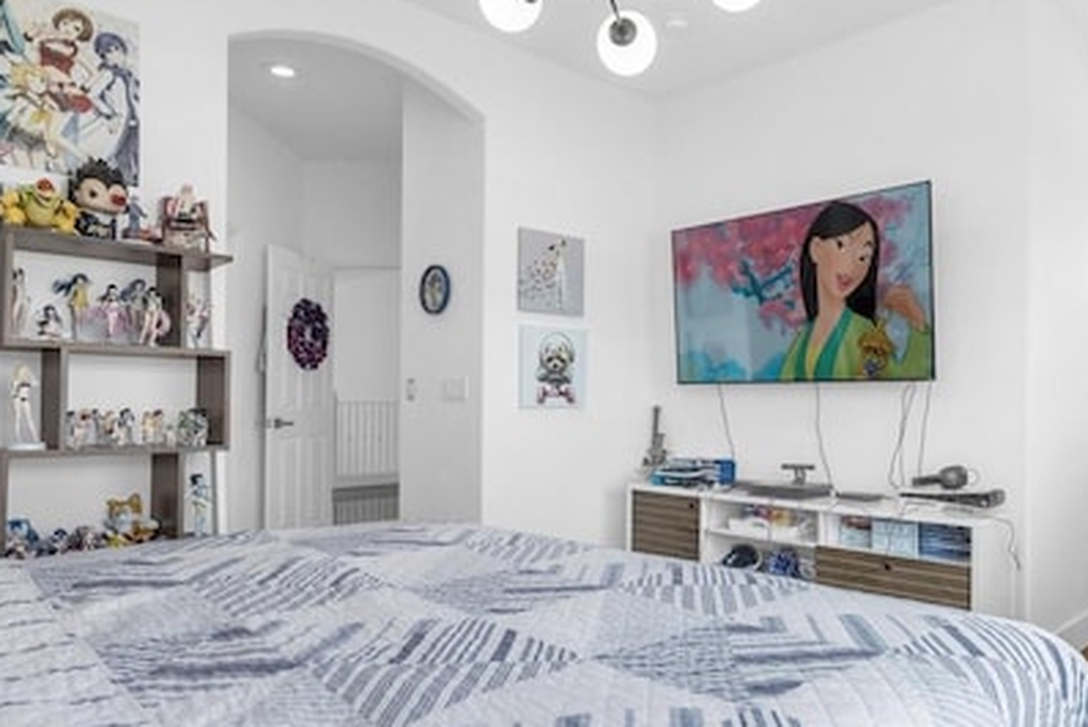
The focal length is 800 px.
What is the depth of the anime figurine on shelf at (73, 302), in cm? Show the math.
Endpoints: (65, 278), (84, 338)
Real span ≈ 20.8 cm
Span in the image = √((84 − 65)² + (338 − 278)²) = 63 px
Distance = focal length × real span ÷ span in the image = 800 × 20.8 ÷ 63 = 264.1 cm
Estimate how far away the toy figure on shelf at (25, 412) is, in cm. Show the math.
Endpoints: (22, 365), (26, 449)
Real span ≈ 26.5 cm
Span in the image = √((26 − 22)² + (449 − 365)²) = 84 px
Distance = focal length × real span ÷ span in the image = 800 × 26.5 ÷ 84 = 252.4 cm
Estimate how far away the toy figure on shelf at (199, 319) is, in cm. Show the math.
Endpoints: (200, 296), (198, 347)
Real span ≈ 18.4 cm
Span in the image = √((200 − 198)² + (347 − 296)²) = 51 px
Distance = focal length × real span ÷ span in the image = 800 × 18.4 ÷ 51 = 288.6 cm
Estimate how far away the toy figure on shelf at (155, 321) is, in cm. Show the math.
Endpoints: (156, 289), (151, 346)
Real span ≈ 19.4 cm
Span in the image = √((156 − 151)² + (346 − 289)²) = 57 px
Distance = focal length × real span ÷ span in the image = 800 × 19.4 ÷ 57 = 272.3 cm
